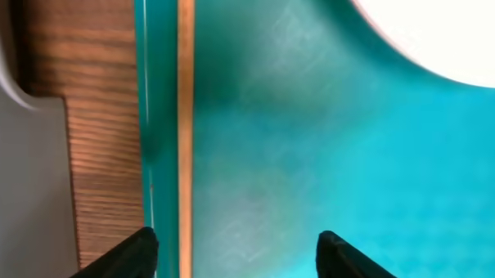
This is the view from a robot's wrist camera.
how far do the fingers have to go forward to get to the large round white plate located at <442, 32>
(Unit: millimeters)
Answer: Roughly 56 millimeters.
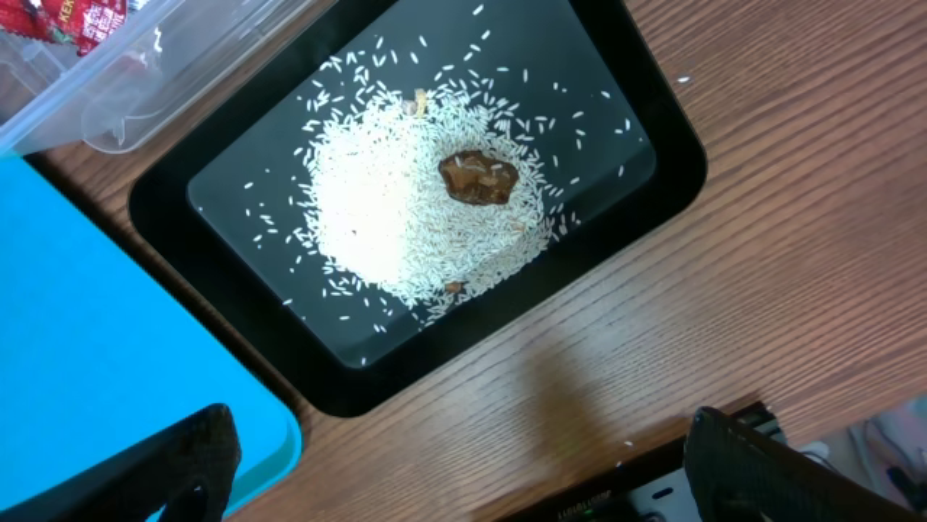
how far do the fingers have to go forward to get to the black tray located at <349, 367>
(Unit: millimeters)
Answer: Roughly 198 millimeters.
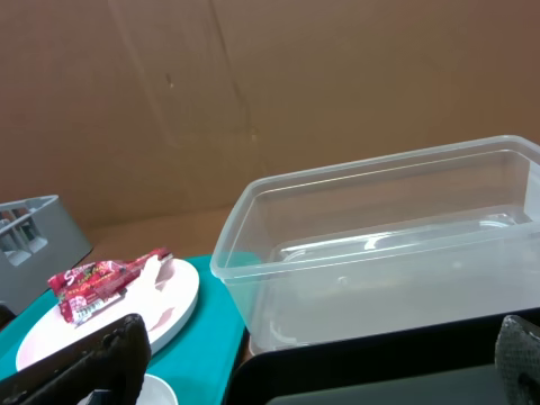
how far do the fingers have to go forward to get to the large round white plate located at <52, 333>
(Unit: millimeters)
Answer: Roughly 231 millimeters.
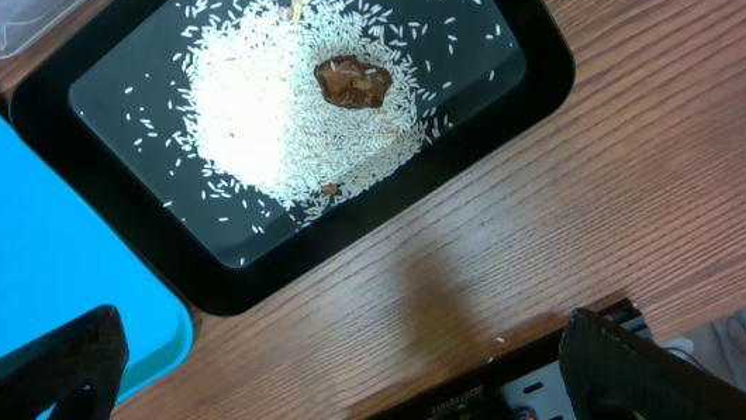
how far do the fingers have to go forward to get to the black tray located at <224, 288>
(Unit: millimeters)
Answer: Roughly 186 millimeters.
